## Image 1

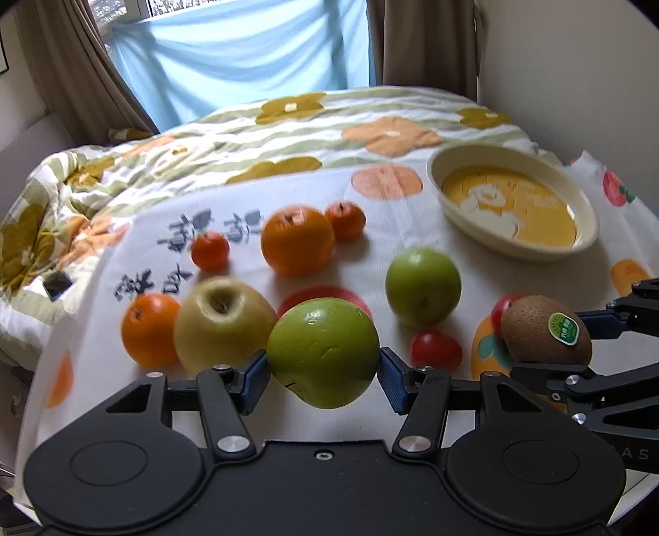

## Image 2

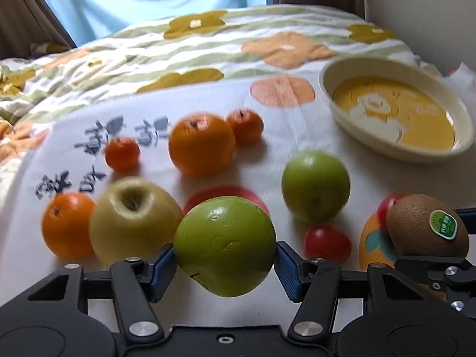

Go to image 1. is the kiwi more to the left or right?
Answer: Right.
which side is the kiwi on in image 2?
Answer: Right.
